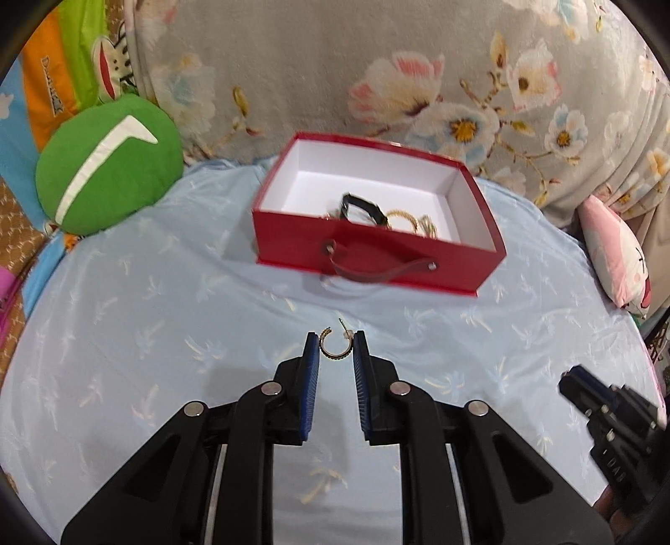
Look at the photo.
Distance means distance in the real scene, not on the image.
Q1. Calculate the distance from the spot at (296, 227) to the spot at (357, 235). Tell me briefly.
A1. 7.0 centimeters or so.

Q2. Estimate the distance from the camera to the spot at (296, 227). Tell me briefly.
A2. Around 29.0 centimeters.

Q3. How far is the spot at (288, 88) from me, looking through this camera? Tell me briefly.
A3. Estimated at 39.9 centimeters.

Q4. The spot at (469, 94) — depth? Tell me briefly.
A4. Its depth is about 38.3 centimeters.

Q5. Guess how far the spot at (286, 419) is from the lens. Tell me briefly.
A5. Maybe 6.6 centimeters.

